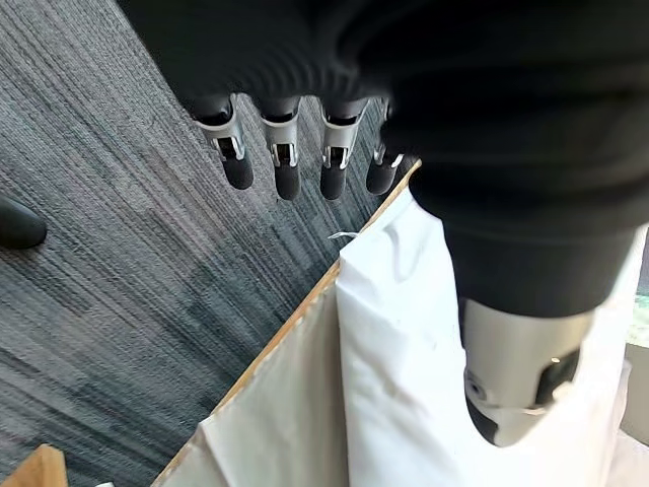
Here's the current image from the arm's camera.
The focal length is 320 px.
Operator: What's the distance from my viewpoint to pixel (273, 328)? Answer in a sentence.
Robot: In camera coordinates, pixel (273, 328) has a depth of 0.733 m.
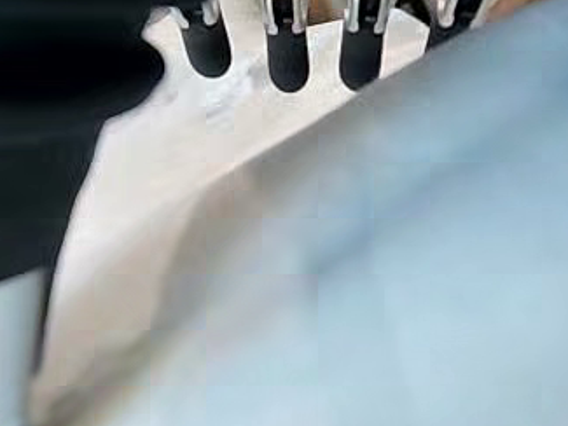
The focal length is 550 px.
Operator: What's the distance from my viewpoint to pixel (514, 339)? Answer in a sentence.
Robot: In camera coordinates, pixel (514, 339) has a depth of 0.118 m.
